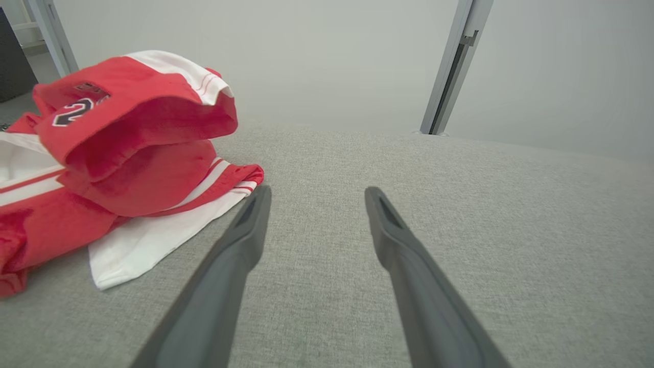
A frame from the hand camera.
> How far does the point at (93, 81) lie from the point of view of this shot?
14.9 cm
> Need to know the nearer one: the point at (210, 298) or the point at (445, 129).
the point at (210, 298)
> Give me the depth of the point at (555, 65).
58.7 cm
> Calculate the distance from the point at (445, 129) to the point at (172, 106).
71.2 cm
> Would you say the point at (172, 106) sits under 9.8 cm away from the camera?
no
